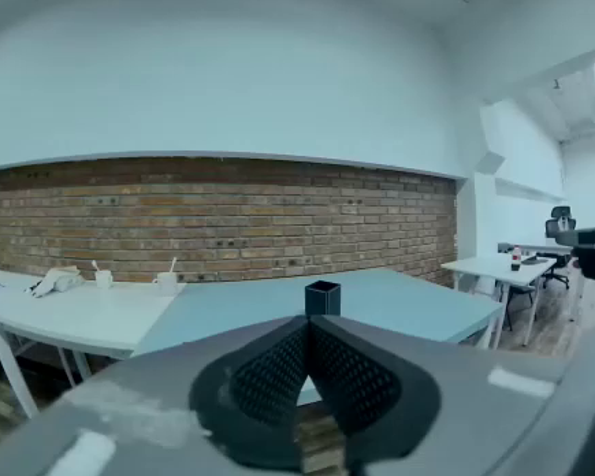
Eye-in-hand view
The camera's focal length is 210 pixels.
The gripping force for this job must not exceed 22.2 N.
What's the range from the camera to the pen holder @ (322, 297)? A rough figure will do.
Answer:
0.59 m
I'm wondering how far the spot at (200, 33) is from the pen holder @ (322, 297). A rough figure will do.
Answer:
1.40 m
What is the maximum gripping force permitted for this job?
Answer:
22.2 N
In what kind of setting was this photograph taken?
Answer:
An indoor office or workshop space
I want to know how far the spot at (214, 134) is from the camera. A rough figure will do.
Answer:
0.83 m
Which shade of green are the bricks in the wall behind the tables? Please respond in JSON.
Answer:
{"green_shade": null, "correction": "The bricks are not green; they are brown and tan."}
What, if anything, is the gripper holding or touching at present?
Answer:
The gripper does not appear to be holding any object.
